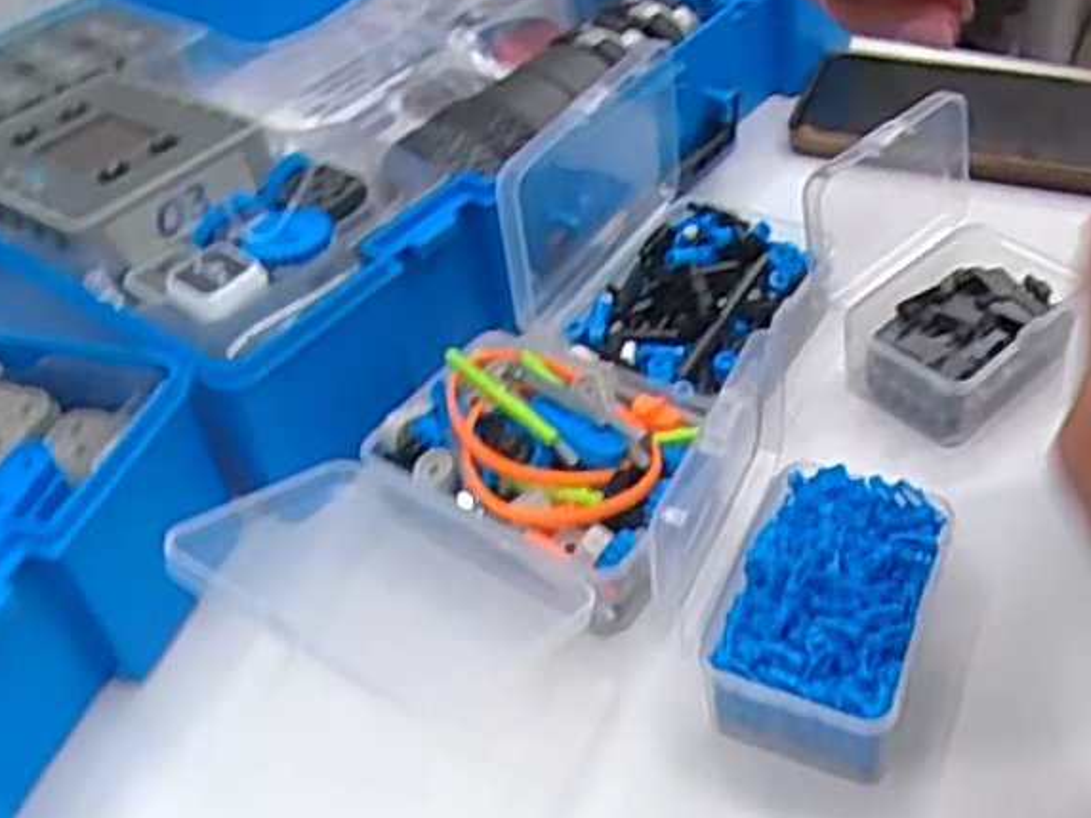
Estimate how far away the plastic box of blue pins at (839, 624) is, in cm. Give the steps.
Opposite edges: (854, 473), (777, 753)
True size ≈ 7.6 cm
Apparent size = √((854 − 777)² + (753 − 473)²) = 290 px
Focal length ≈ 1180 px
Distance = focal length × true size / apparent size = 1180 × 7.6 / 290 = 30.9 cm
